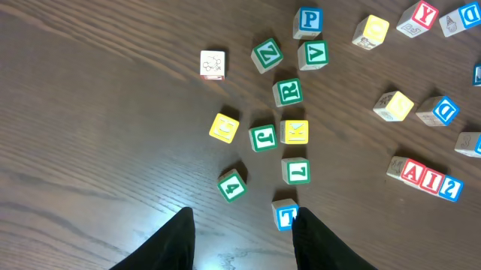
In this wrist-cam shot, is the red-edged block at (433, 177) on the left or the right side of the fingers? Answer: right
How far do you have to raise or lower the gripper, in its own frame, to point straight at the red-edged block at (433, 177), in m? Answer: 0.123 meters down
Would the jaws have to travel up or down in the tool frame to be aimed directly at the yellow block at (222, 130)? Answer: down
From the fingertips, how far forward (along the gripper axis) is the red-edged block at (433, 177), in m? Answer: 0.199 meters
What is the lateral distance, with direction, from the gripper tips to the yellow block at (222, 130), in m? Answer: 0.024 meters to the left
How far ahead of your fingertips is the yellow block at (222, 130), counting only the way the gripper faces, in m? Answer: 0.208 meters
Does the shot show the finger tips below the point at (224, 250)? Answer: no
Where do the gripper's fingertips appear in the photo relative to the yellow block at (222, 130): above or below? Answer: below
